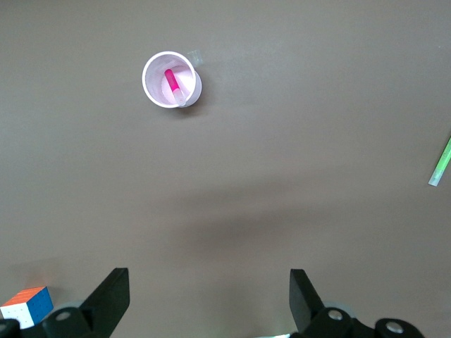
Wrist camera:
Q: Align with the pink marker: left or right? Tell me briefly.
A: Going by the photo, left.
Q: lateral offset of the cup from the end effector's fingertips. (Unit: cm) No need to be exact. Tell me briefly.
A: Should be 12 cm left.
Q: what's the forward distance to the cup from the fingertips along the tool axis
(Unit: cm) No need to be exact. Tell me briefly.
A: Roughly 36 cm.
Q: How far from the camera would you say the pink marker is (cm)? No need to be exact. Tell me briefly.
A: About 45 cm.
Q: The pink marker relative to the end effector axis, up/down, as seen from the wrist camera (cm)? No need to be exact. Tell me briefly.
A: Approximately 17 cm up.
